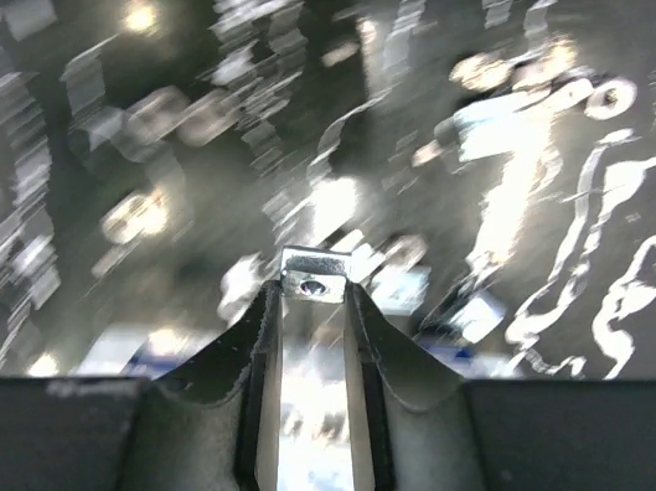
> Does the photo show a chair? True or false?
False.
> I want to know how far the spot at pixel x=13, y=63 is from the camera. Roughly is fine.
6 inches.
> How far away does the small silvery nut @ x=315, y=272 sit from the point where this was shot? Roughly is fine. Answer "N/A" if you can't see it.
6 inches.
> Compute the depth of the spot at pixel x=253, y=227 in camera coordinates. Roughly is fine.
8 inches.
